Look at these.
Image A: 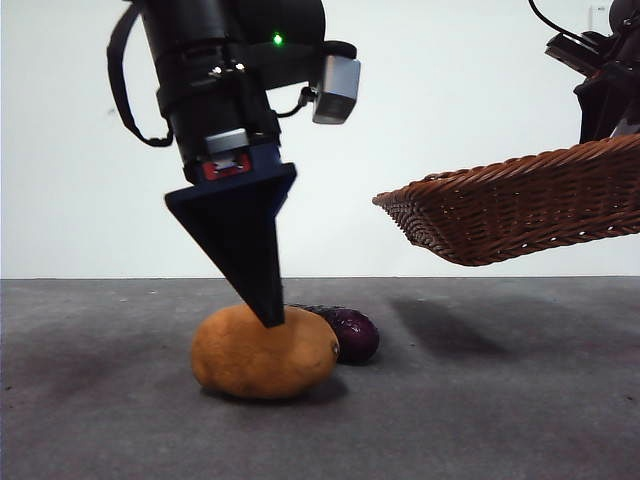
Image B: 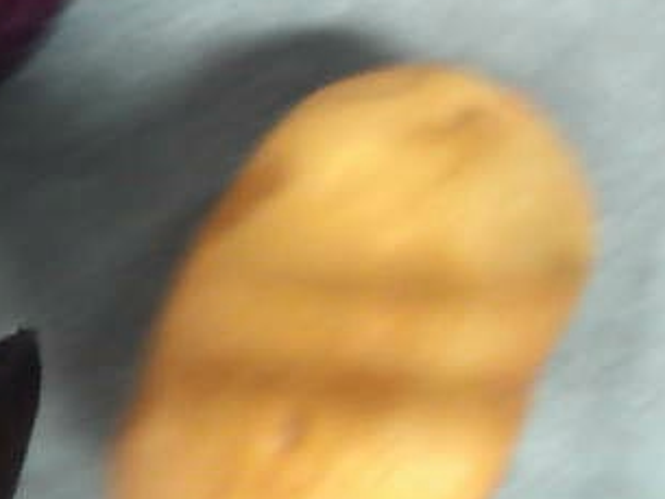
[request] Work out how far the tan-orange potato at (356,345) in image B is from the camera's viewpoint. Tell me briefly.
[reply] Roughly 13.5 centimetres from the viewpoint.
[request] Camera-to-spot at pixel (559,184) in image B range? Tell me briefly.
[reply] It's roughly 14.4 centimetres from the lens.
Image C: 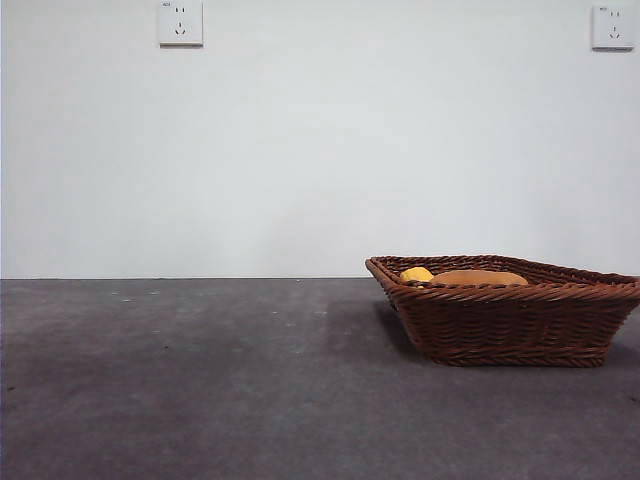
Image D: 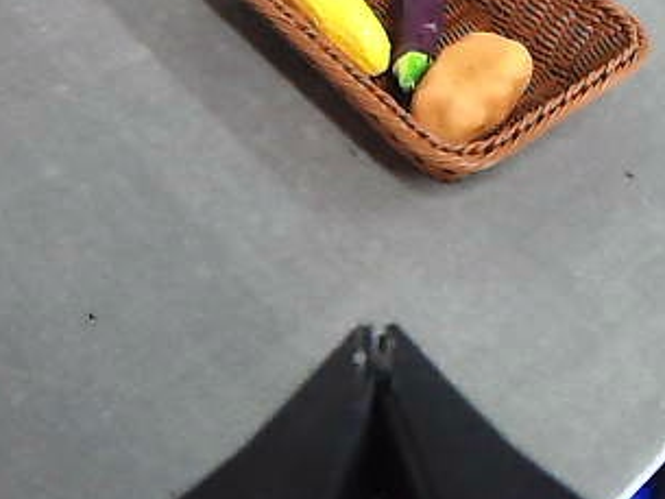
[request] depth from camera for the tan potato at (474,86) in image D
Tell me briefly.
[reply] That's 59.3 centimetres.
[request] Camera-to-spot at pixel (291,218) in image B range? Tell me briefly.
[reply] About 13.8 centimetres.
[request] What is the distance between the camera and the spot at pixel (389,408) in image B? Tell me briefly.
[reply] I'd estimate 13.5 centimetres.
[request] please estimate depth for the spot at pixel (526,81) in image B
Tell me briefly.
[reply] About 18.2 centimetres.
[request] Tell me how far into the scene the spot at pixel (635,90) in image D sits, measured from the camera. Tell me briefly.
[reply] The depth is 67.8 centimetres.
